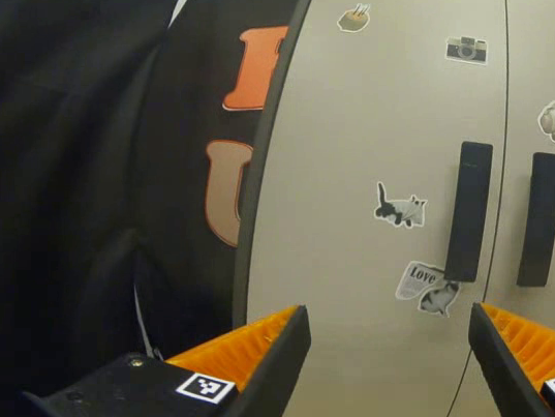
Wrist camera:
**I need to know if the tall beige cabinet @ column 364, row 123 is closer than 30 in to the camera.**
Yes.

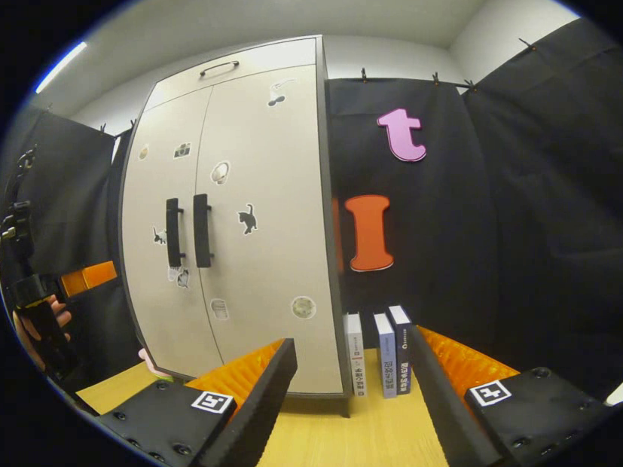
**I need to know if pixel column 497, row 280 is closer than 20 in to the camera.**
No.

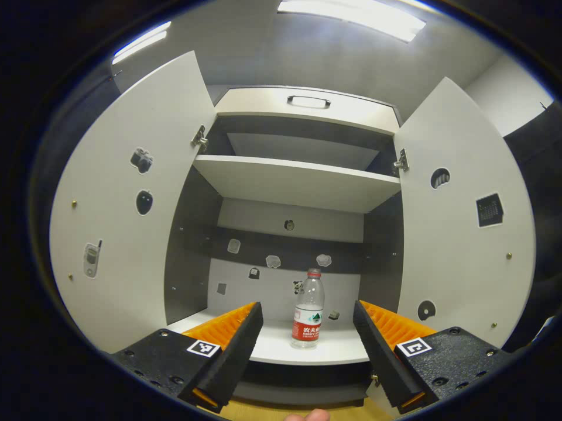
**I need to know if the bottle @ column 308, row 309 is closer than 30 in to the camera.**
Yes.

